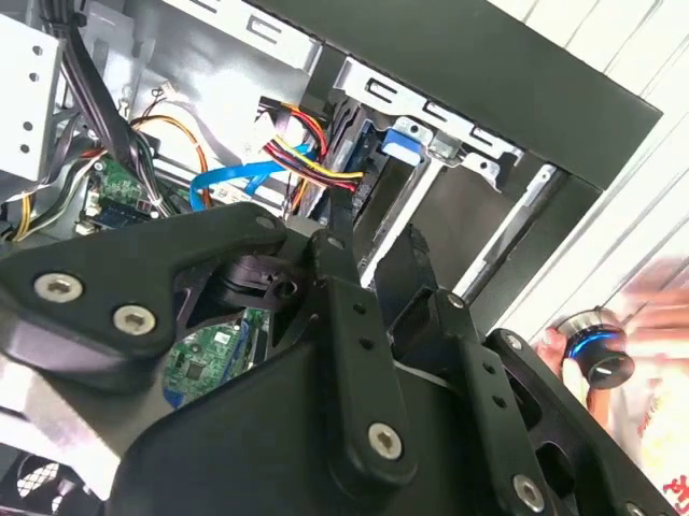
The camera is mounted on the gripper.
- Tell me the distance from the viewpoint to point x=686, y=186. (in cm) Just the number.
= 36.9
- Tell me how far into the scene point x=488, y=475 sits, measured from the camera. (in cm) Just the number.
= 6.6
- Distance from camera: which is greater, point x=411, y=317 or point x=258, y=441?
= point x=411, y=317
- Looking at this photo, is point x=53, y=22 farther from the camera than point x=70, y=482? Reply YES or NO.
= NO
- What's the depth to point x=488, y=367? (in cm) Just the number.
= 9.3
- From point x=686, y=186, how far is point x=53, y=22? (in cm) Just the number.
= 46.4
